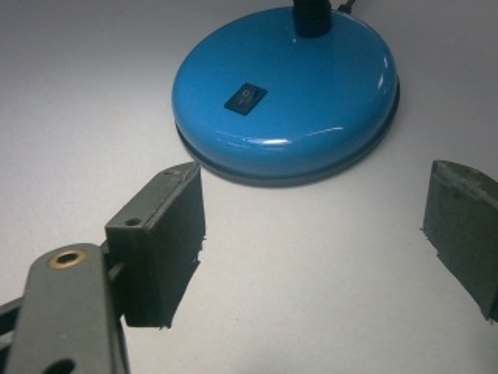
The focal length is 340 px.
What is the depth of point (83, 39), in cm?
28.6
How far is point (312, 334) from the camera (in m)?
0.141
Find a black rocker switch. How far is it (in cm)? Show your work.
Location: (245, 97)
Endpoints: (233, 111), (257, 86)
Span in the image = sqrt((257 - 233)^2 + (111 - 86)^2) = 35 px
Physical span: about 2.0 cm
Depth = focal length * physical span / span in the image = 340 * 2.0 / 35 = 19.4 cm
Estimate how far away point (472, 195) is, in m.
0.083
